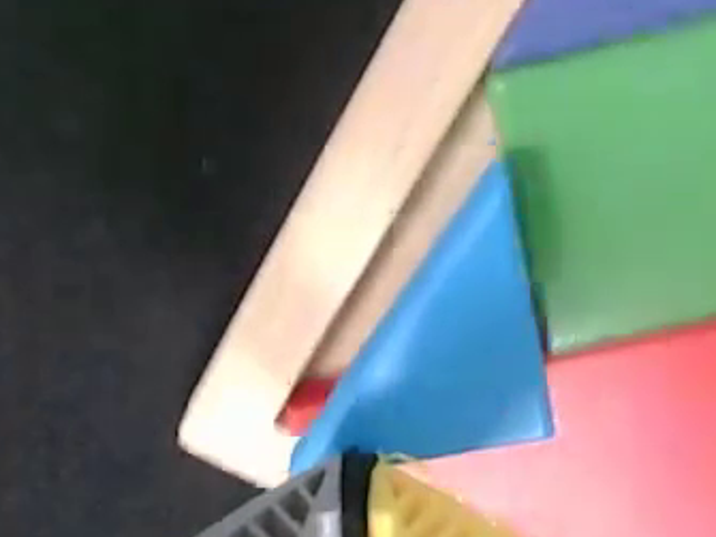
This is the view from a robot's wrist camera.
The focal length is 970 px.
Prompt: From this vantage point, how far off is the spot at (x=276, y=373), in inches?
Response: Approx. 4.9 in.

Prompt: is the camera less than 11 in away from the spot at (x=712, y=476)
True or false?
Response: True.

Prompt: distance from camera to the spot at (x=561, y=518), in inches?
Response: Approx. 5.2 in.

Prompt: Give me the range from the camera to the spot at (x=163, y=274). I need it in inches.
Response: Approx. 4.9 in.

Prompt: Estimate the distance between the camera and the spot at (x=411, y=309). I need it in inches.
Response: Approx. 4.6 in.

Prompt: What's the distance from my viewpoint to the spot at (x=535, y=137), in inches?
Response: Approx. 4.3 in.

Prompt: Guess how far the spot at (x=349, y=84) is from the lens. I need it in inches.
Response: Approx. 4.5 in.

